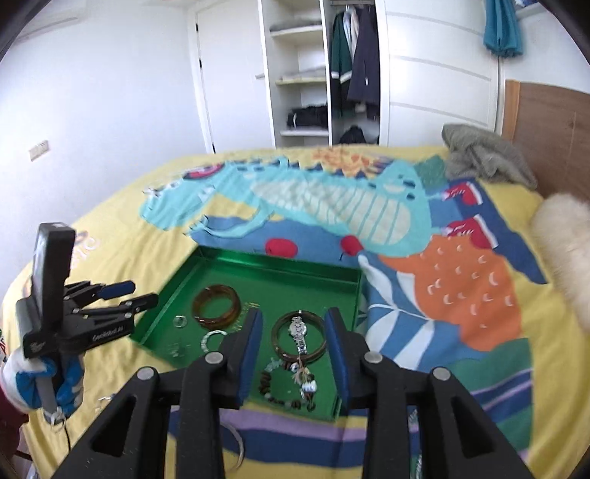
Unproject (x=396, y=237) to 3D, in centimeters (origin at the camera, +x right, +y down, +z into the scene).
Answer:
(19.8, -0.5, 42.8)

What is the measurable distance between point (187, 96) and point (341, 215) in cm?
240.2

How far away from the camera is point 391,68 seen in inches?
38.21

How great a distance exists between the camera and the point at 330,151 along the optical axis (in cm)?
96.2

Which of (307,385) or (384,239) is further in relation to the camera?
(384,239)

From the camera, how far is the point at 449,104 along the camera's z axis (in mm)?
948

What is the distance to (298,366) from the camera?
0.815 ft

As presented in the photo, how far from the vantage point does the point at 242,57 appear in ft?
5.46

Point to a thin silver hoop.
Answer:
(237, 448)

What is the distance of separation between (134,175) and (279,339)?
81.30 inches

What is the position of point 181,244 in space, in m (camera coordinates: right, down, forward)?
(-0.252, 0.008, 0.479)

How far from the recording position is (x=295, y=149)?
1016mm

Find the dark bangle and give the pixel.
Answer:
(281, 347)

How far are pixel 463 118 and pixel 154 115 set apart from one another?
241.9cm

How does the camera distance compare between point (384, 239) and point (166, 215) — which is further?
point (166, 215)

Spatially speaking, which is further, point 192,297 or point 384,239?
point 384,239

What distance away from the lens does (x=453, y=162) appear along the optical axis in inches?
21.21

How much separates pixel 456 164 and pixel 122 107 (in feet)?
7.37

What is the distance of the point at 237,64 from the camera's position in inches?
67.87
